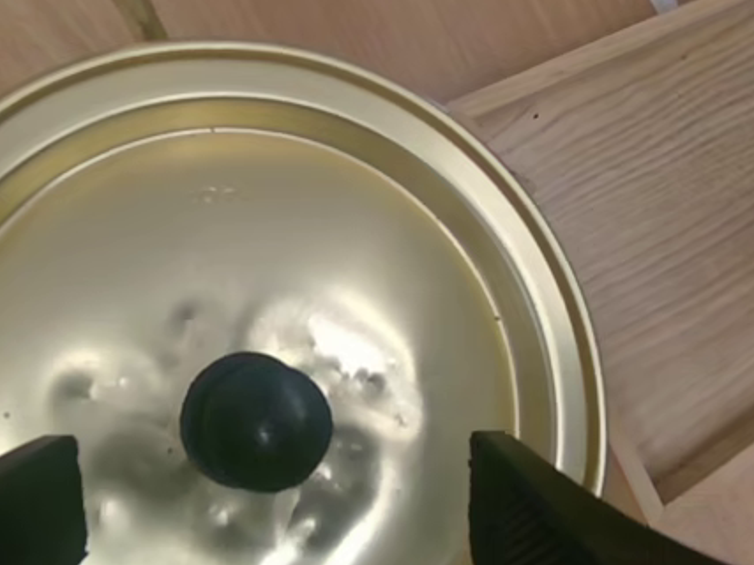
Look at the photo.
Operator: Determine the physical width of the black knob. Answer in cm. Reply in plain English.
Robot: Edge to edge, the black knob spans 2.9 cm.
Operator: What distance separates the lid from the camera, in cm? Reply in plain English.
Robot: In camera coordinates, the lid has a depth of 15.5 cm.
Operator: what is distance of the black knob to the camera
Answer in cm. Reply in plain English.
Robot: Looking through the camera, the black knob is about 12.2 cm away.
